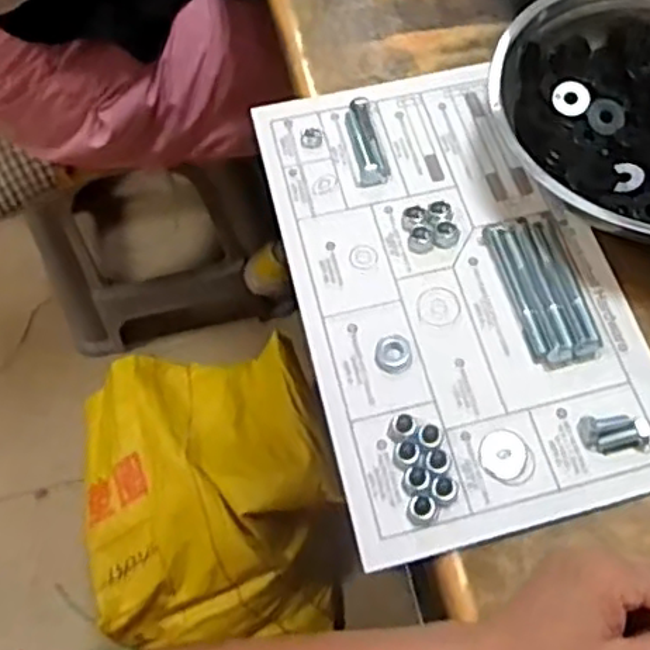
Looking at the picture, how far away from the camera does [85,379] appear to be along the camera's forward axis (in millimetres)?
1462

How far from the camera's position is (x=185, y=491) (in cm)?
106.3

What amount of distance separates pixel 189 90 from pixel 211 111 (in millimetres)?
36

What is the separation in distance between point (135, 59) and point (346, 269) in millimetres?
436

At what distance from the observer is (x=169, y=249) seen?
1.553 meters

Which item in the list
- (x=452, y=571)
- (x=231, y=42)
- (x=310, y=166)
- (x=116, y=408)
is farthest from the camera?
(x=116, y=408)

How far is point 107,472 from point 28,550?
280 millimetres

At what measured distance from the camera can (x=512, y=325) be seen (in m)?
0.548

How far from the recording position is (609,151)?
611 mm

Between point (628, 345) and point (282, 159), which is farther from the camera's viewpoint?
point (282, 159)

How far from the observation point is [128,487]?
3.539 ft

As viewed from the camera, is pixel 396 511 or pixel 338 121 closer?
pixel 396 511

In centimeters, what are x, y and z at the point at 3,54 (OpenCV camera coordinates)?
(-33.5, -28.5, 85.3)

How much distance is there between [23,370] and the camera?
4.776 feet

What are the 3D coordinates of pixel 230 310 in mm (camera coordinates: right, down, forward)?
(-158, -26, 1355)

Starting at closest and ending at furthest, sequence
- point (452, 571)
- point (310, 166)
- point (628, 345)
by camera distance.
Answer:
point (452, 571) < point (628, 345) < point (310, 166)

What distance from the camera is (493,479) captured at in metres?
0.500

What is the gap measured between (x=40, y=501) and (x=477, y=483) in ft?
3.244

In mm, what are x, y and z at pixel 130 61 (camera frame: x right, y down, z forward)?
(-207, -283, 861)

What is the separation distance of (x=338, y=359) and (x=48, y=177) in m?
0.645

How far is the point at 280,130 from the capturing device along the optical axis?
648mm

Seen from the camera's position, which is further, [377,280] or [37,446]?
[37,446]

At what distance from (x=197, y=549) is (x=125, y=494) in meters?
0.119
